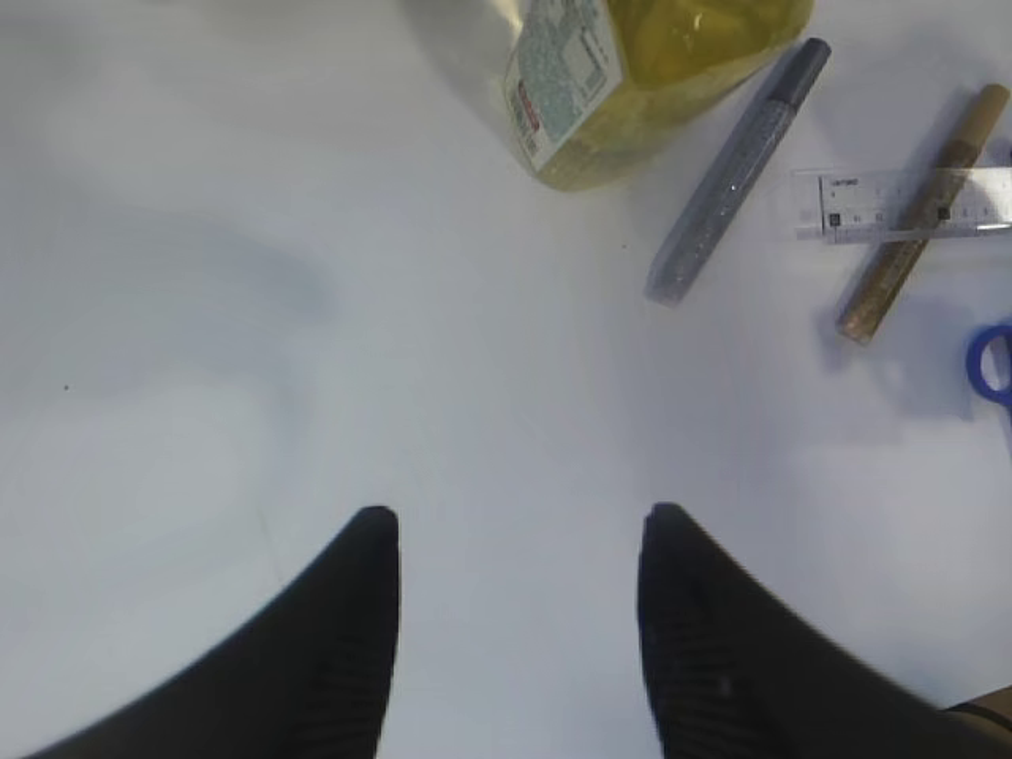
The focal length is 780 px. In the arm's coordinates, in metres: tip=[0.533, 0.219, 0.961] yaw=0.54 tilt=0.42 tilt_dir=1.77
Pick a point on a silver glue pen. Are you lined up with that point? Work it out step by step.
Silver glue pen: pixel (729, 182)
Where the gripper would land: (442, 445)
Error right in the picture ≈ 0.118 m
Error up in the picture ≈ 0.110 m
Picture right, in the arm's axes = (cos(yaw), sin(yaw)) = (cos(0.54), sin(0.54)) = (0.858, 0.514)
Picture up, in the arm's axes = (-sin(yaw), cos(yaw)) = (-0.514, 0.858)
Move = error right · picture right + error up · picture up = 0.118 · (0.858, 0.514) + 0.110 · (-0.514, 0.858) = (0.045, 0.155) m
New position = tip + move = (0.533, 0.219) + (0.045, 0.155) = (0.578, 0.374) m
Length of the move = √(0.045² + 0.155²) = 0.161 m
Lined up (within 0.02 m)? 0.161 ≥ 0.02, so no
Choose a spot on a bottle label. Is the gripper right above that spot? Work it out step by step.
Bottle label: pixel (563, 70)
Where the gripper would land: (442, 445)
Error right in the picture ≈ 0.031 m
Error up in the picture ≈ 0.121 m
Picture right, in the arm's axes = (cos(yaw), sin(yaw)) = (cos(0.54), sin(0.54)) = (0.858, 0.514)
Picture up, in the arm's axes = (-sin(yaw), cos(yaw)) = (-0.514, 0.858)
Move = error right · picture right + error up · picture up = 0.031 · (0.858, 0.514) + 0.121 · (-0.514, 0.858) = (-0.036, 0.120) m
New position = tip + move = (0.533, 0.219) + (-0.036, 0.120) = (0.497, 0.339) m
Length of the move = √((-0.036)² + 0.120²) = 0.125 m
Lined up (within 0.02 m)? 0.125 ≥ 0.02, so no
